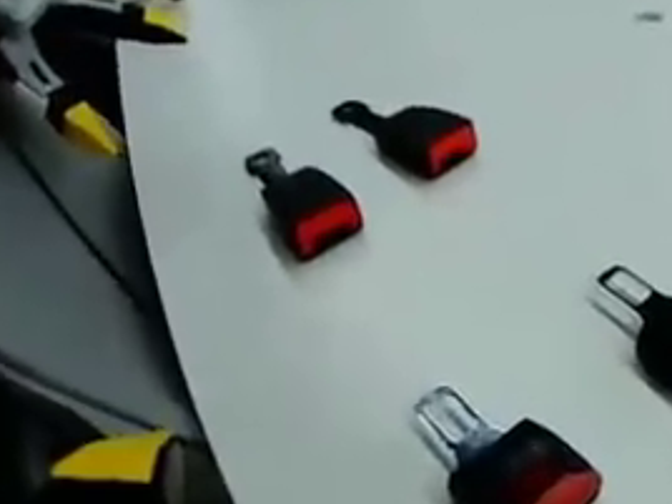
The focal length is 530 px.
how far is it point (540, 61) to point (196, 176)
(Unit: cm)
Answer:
36 centimeters.
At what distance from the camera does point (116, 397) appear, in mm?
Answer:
250 millimeters.
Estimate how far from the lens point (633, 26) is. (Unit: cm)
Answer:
52 centimeters.
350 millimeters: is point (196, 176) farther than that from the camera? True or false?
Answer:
True.
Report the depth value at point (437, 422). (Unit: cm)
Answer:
24 centimeters.
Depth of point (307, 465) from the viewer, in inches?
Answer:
10 inches.
